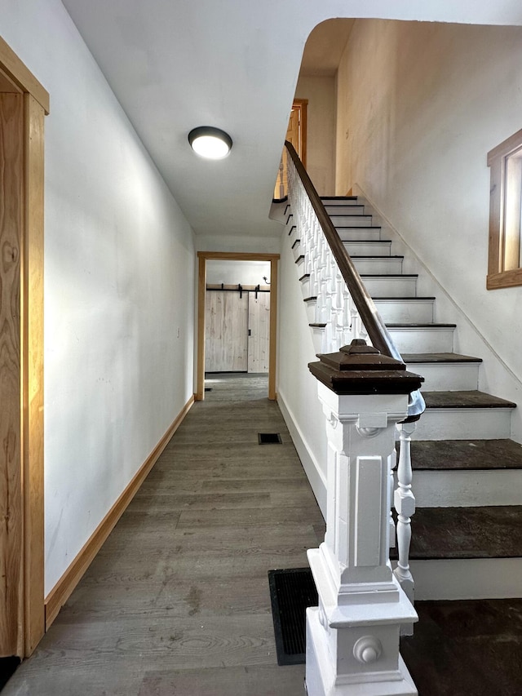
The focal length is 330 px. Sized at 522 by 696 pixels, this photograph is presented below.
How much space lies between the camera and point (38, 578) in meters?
1.17

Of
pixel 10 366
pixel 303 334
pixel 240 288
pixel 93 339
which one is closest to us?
pixel 10 366

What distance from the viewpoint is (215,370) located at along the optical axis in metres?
7.14

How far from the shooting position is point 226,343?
714 centimetres

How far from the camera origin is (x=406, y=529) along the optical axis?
1088mm

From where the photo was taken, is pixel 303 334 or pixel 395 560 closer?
pixel 395 560

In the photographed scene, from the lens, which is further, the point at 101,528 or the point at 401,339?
the point at 401,339

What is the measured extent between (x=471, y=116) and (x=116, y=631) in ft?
10.5

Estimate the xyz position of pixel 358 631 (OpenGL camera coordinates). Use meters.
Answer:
(0.22, -0.63, -0.73)

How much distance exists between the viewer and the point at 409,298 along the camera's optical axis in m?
2.47

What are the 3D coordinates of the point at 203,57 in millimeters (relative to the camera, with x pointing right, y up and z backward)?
(-263, 1328, -1515)

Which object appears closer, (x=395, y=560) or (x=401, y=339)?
(x=395, y=560)

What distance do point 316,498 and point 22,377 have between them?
68.4 inches

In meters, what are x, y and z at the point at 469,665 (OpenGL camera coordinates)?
(0.64, -0.97, -1.01)

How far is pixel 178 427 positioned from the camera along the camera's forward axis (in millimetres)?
3502

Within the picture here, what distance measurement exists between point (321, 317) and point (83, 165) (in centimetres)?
143

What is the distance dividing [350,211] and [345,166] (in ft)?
4.56

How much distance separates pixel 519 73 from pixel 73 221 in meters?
2.28

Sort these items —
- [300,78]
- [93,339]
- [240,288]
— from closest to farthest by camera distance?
[93,339] → [300,78] → [240,288]

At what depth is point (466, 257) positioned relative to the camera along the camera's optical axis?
213 centimetres

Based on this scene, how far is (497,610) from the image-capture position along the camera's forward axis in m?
1.20

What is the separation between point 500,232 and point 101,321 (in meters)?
2.18

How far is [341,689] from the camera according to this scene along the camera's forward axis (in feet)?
2.39
